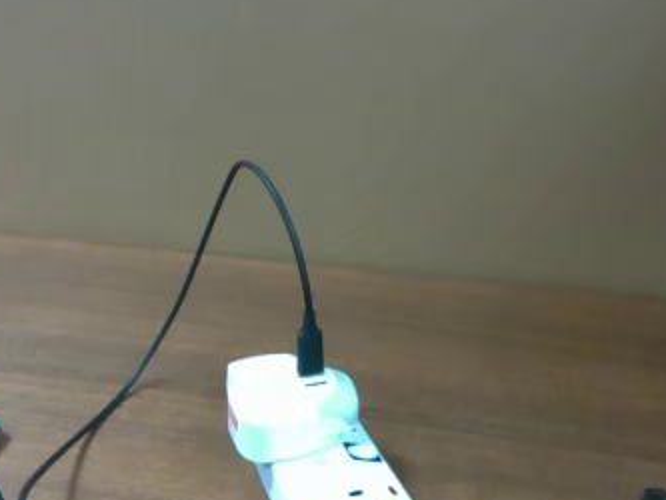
pixel [415, 355] distance from lens: 50.1 centimetres.
range pixel [561, 171] to pixel [415, 355]: 22.9 centimetres.
pixel [561, 171] depth value: 59.5 centimetres.
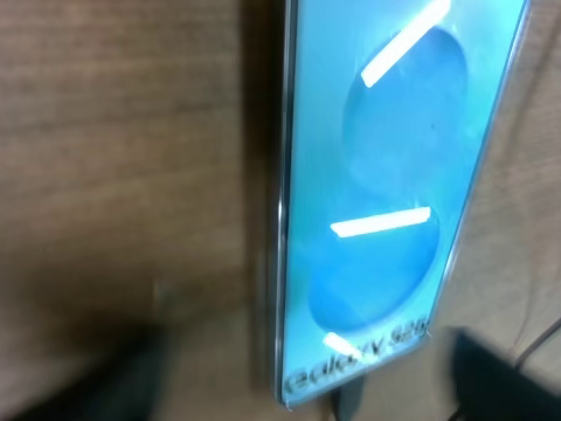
pixel [269, 156] distance from lens: 9.1 centimetres.
range pixel [202, 329] to pixel [388, 393]: 12.3 centimetres.
pixel [117, 401] depth value: 7.8 centimetres.
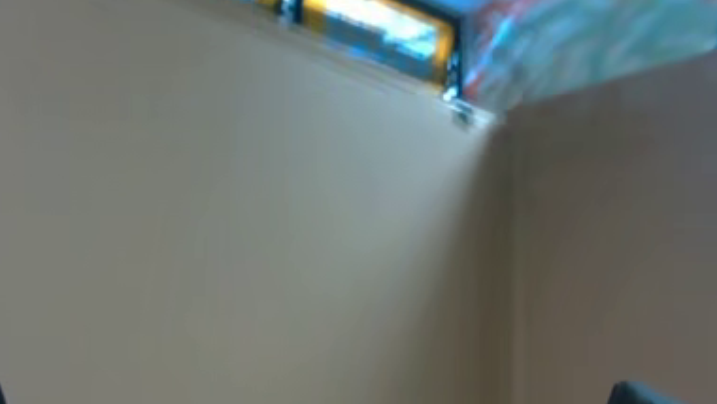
pixel [680, 176] distance from lens: 98.6 centimetres.
range pixel [368, 36] to pixel [223, 197]: 220.4 centimetres.
pixel [646, 76] depth value: 105.7 centimetres.
